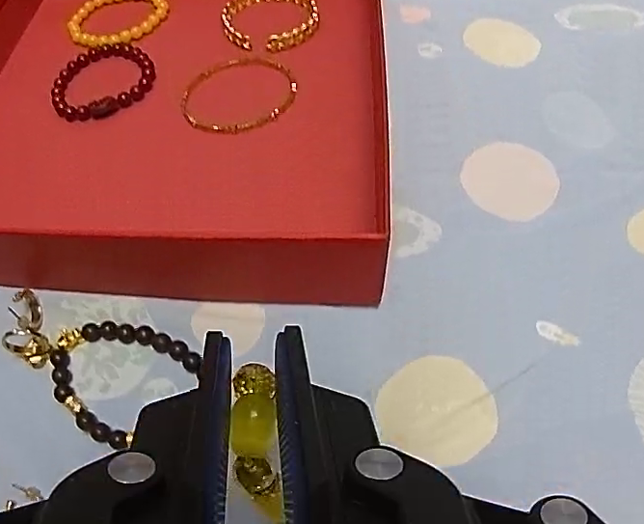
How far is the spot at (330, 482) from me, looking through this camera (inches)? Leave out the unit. 3.2
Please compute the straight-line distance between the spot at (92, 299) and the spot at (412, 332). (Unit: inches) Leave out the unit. 5.3
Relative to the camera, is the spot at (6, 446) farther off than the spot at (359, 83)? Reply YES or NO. NO.
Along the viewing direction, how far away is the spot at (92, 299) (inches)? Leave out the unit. 9.5
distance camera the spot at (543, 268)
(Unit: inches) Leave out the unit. 9.6
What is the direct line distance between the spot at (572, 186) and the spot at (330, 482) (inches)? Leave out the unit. 9.0
